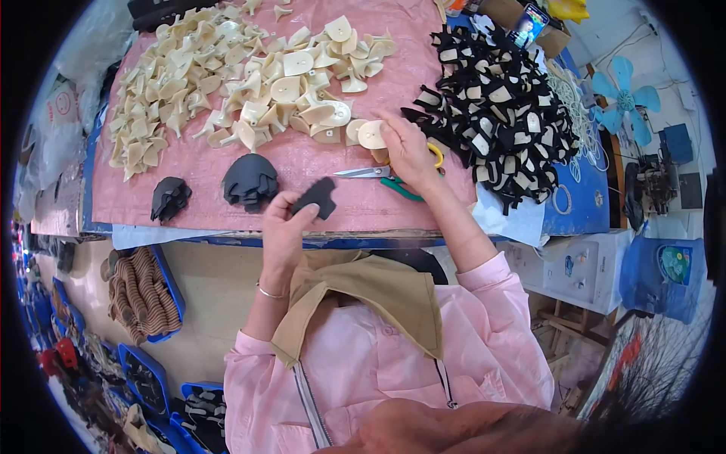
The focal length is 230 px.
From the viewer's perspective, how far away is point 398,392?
17.9 cm

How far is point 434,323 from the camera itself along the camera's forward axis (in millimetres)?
242

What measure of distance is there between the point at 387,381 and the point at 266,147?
0.401m

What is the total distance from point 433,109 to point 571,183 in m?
0.464

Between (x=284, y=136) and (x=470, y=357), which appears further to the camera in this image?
(x=284, y=136)

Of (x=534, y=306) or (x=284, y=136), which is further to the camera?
(x=534, y=306)

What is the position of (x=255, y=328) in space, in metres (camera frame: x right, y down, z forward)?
(-0.179, 0.161, 0.313)

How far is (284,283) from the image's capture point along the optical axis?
1.040ft

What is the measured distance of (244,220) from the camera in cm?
37.1

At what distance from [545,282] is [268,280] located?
3.331 feet

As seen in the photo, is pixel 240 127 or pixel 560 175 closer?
pixel 240 127

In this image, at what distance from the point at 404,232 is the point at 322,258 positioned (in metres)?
0.174

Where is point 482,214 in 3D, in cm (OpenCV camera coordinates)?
(22.9, -2.4, 42.1)

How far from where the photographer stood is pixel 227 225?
0.365 metres

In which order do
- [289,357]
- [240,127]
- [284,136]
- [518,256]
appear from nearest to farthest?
[289,357] → [240,127] → [284,136] → [518,256]

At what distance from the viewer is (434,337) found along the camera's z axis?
22.8 cm

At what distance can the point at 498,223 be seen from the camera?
42.4cm

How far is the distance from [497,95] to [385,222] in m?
0.327

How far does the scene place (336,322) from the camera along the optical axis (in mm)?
250

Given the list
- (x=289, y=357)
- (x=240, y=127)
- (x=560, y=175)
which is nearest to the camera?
(x=289, y=357)

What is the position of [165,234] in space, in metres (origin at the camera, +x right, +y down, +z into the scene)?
(-0.406, 0.015, 0.333)

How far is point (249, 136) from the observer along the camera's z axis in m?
0.313

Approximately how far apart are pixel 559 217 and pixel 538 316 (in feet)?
3.835
